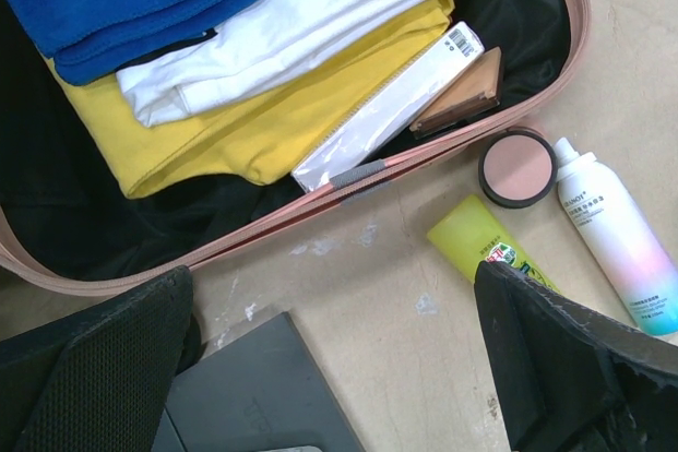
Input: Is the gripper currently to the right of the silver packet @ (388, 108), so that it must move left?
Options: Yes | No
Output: No
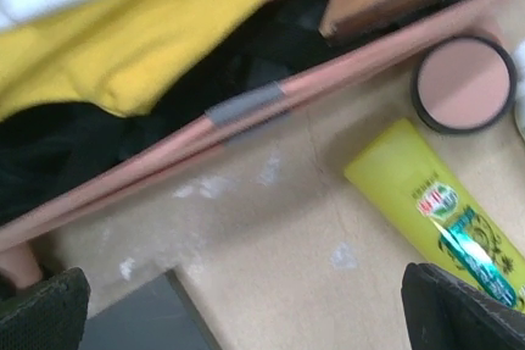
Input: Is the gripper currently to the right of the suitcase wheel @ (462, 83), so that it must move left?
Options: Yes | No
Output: No
